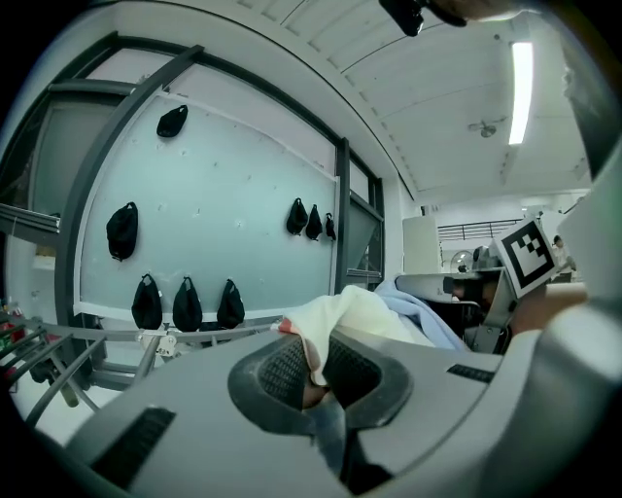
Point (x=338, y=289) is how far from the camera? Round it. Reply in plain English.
In camera coordinates, point (x=338, y=289) has a depth of 1.20 metres.
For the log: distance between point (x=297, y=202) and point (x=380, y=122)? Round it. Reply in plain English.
The real-world distance between point (x=297, y=202) and point (x=380, y=122) is approximately 1.59 metres.
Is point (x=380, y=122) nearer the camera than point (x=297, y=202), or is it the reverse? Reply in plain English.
Between point (x=297, y=202) and point (x=380, y=122), the nearer to the camera turns out to be point (x=297, y=202).
